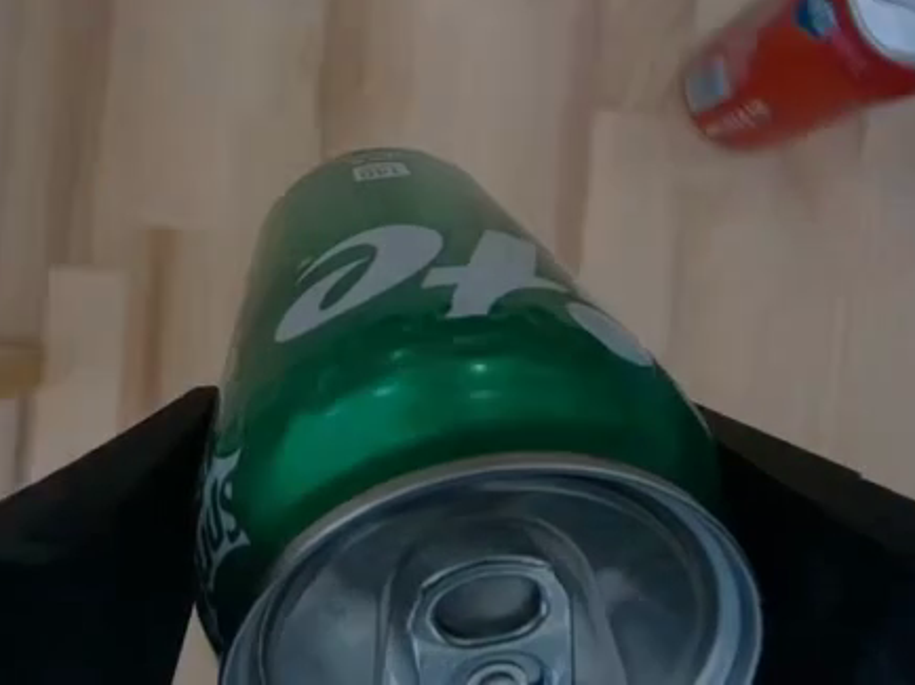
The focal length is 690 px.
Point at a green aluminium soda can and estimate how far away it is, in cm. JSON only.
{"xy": [462, 536], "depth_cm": 6.4}
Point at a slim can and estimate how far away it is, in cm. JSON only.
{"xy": [861, 32], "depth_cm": 22.7}
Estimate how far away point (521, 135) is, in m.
0.349
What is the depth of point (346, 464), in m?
0.064
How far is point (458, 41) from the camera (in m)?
0.348
